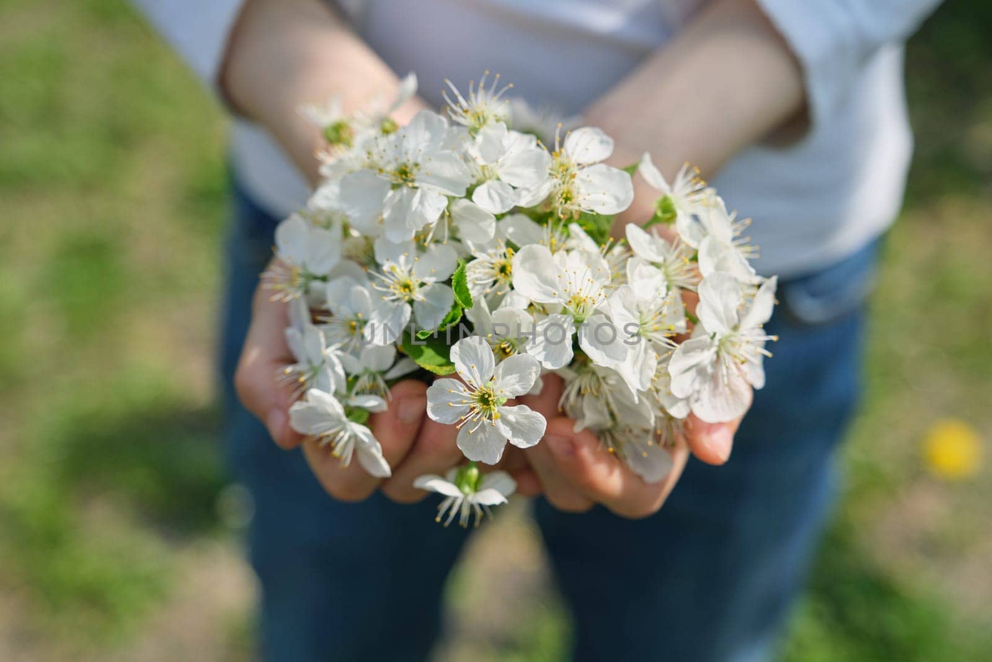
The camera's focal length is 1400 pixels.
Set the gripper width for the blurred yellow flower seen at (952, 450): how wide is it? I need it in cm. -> Looks like 3.8 cm.
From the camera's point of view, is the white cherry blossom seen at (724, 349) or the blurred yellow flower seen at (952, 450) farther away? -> the blurred yellow flower
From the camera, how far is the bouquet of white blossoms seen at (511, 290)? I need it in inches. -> Depth: 15.2 in.
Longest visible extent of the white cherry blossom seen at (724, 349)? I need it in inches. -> Around 1.5 in long.
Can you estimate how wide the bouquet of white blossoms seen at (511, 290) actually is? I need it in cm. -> About 13.9 cm, judging by the image.
